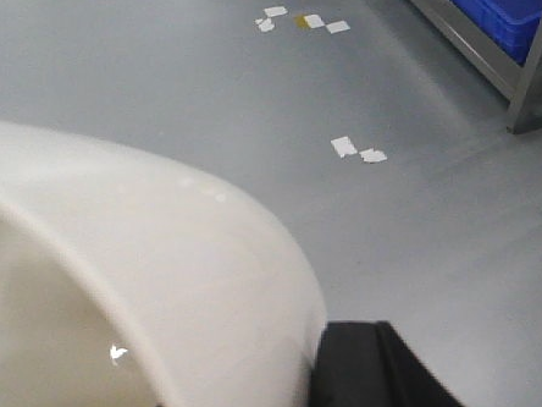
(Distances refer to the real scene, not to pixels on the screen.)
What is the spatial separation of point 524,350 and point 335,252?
0.421 m

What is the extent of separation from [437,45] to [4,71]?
4.129ft

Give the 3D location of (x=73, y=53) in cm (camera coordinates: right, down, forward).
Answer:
(-58.5, -44.7, 182.3)

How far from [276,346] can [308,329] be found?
0.65 inches

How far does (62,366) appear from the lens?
0.178 meters

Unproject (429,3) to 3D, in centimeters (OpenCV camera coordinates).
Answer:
(43.9, -55.7, 166.9)

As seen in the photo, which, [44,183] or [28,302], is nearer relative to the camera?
[44,183]

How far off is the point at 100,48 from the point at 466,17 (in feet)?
3.449

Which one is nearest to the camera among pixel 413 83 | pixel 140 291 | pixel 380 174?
pixel 140 291

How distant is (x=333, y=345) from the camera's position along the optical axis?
0.115 meters

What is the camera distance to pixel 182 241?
4.64 inches

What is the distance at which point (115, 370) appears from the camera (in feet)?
0.583

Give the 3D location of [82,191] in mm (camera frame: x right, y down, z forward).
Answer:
(-33, -2, 107)

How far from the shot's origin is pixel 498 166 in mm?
1443

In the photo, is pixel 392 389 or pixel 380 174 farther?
pixel 380 174

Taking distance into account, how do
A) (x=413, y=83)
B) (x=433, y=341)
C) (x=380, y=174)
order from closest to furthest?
1. (x=433, y=341)
2. (x=380, y=174)
3. (x=413, y=83)

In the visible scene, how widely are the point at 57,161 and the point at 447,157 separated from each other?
1444 mm

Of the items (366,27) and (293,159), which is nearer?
(293,159)

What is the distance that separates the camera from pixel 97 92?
1704 mm

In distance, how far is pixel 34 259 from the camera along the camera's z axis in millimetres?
172

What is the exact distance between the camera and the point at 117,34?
1869mm

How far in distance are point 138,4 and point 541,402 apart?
1.620m

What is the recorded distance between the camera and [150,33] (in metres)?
1.864
